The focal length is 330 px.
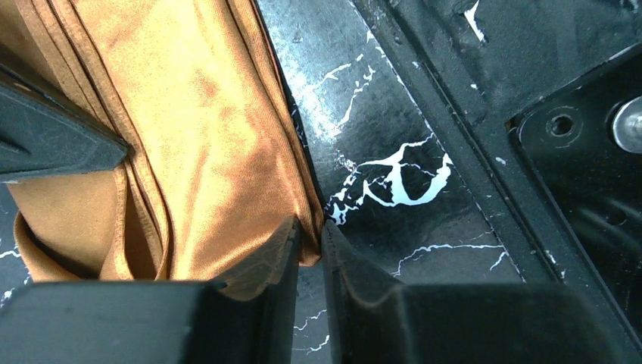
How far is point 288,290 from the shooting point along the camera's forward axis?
0.09m

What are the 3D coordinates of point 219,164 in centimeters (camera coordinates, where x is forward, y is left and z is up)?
(14.7, 4.3, 0.9)

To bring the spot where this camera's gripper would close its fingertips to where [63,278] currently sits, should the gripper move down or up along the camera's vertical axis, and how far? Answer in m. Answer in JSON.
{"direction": "down", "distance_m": 0.033}

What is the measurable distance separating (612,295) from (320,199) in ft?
0.41

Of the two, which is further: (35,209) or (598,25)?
(35,209)

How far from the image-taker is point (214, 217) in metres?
0.15

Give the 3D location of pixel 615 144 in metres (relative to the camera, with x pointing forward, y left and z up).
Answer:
(0.116, -0.108, 0.015)

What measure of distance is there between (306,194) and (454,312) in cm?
11.6

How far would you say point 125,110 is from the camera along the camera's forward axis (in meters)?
0.16

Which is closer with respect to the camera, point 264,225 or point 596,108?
point 596,108

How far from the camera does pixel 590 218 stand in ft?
0.41

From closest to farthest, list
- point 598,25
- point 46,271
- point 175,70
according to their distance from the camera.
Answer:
point 598,25 < point 175,70 < point 46,271

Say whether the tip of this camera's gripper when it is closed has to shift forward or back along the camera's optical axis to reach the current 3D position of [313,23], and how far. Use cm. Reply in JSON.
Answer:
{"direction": "back", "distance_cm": 1.9}

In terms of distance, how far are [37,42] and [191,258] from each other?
12.5cm

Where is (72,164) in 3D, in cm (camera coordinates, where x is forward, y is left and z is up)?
(14.6, 10.9, 0.9)

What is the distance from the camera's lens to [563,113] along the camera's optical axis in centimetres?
11.8

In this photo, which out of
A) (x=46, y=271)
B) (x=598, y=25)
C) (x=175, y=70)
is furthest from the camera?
(x=46, y=271)

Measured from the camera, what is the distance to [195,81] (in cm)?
14.2

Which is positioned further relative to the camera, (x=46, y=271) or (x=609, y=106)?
(x=46, y=271)

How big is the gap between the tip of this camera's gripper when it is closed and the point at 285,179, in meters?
0.02

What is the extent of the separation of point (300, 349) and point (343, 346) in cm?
13.2

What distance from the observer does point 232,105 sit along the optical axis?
0.14m

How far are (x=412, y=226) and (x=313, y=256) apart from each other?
46 millimetres

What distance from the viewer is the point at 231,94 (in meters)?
0.14

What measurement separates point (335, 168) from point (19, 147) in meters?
0.13

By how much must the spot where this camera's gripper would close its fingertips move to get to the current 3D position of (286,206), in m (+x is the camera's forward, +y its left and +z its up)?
(-0.001, 0.011, 0.008)

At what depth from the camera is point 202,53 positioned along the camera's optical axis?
138 millimetres
